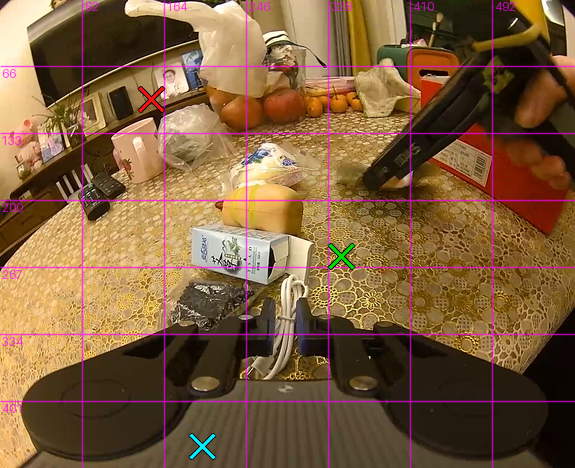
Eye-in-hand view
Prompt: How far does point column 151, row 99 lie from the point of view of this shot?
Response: around 1464 millimetres

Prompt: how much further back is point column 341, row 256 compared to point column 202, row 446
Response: around 170 millimetres

